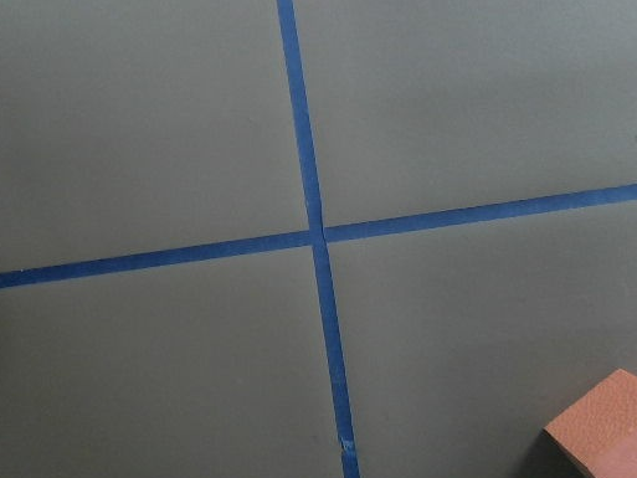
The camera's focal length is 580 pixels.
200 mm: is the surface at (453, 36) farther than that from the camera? Yes
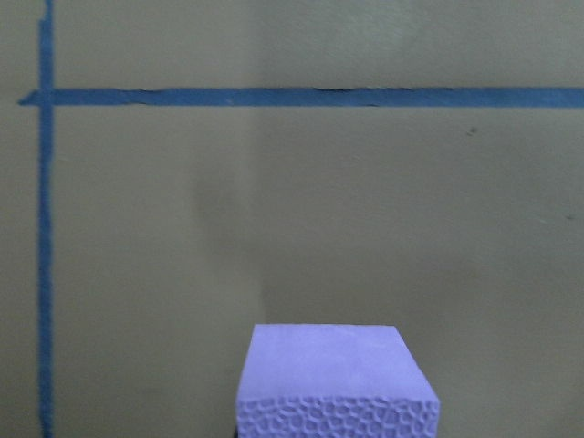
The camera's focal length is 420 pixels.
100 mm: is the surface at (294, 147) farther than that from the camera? Yes
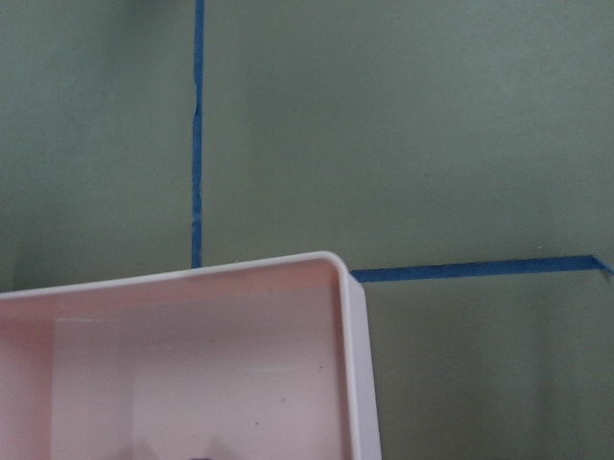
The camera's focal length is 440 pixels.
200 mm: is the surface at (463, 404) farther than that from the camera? Yes
